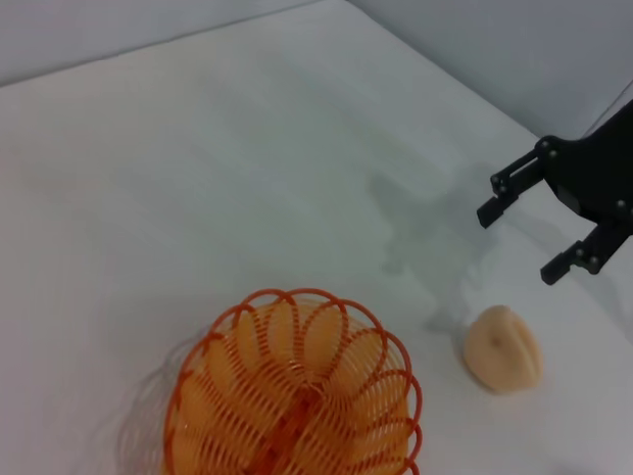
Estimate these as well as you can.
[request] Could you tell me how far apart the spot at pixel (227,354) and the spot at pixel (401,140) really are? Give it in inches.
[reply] 15.7 inches.
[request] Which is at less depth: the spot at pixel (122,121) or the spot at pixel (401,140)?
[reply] The spot at pixel (122,121).
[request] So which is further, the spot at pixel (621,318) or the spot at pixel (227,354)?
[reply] The spot at pixel (621,318).
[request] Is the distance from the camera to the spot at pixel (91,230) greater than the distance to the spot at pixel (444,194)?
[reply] No.
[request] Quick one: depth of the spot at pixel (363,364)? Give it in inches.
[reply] 15.8 inches.
